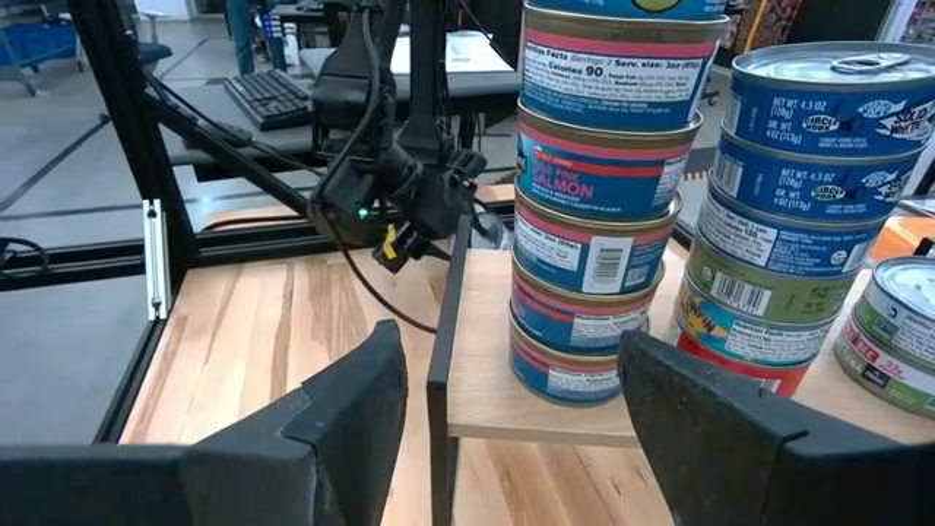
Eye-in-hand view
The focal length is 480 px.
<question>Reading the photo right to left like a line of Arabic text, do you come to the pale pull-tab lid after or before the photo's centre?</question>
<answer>Before</answer>
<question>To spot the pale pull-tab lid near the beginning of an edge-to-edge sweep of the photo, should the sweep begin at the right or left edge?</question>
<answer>Right</answer>
